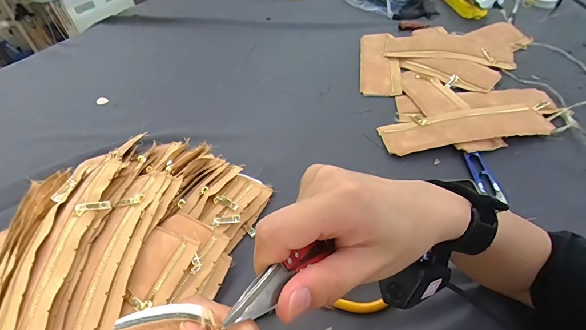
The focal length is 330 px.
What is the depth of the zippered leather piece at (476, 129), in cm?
53.5
